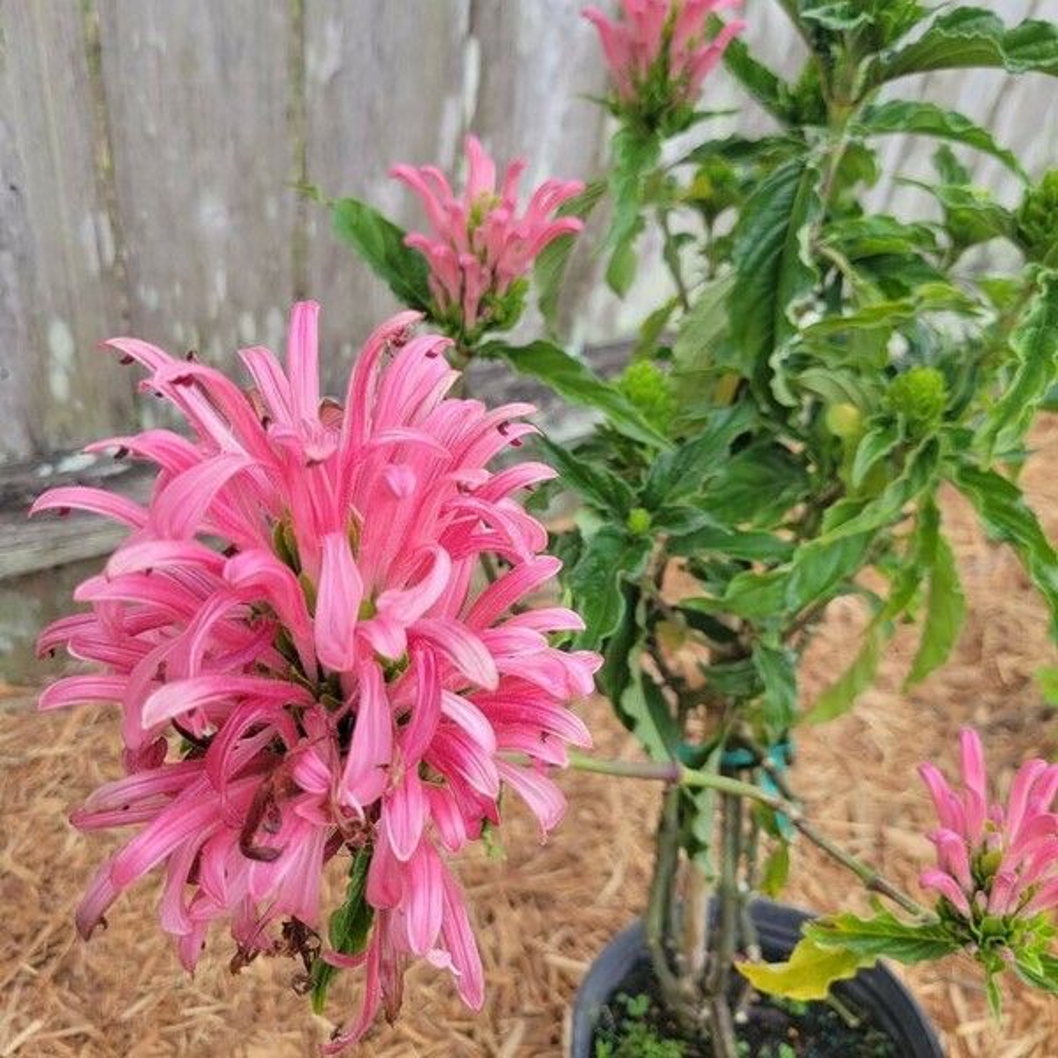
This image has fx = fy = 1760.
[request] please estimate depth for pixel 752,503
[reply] 60.4 cm.
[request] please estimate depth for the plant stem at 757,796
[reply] 54.7 cm.
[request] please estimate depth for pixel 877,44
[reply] 53.8 cm.
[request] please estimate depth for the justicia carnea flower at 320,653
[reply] 41.9 cm.
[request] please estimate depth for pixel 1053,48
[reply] 52.2 cm.
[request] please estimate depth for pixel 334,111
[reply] 78.1 cm.
